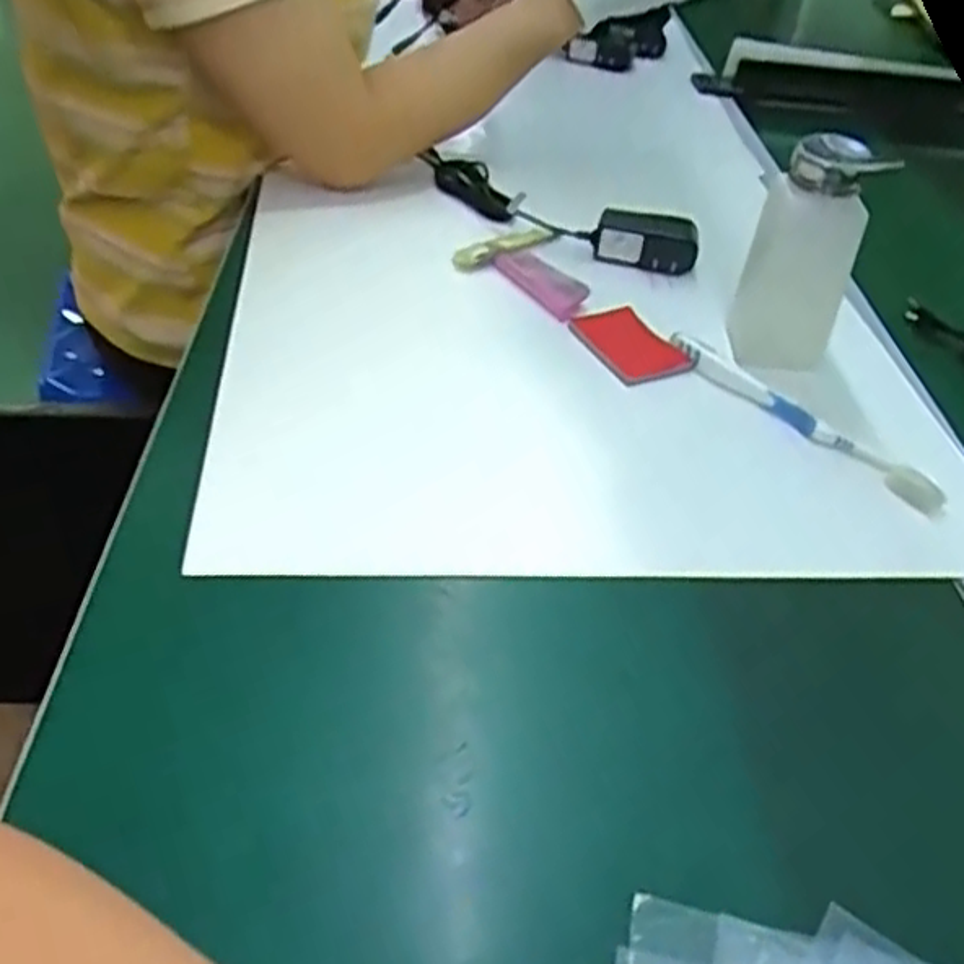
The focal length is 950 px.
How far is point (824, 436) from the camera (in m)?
0.546
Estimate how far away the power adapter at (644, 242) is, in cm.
69.1
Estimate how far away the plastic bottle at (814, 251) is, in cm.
57.3
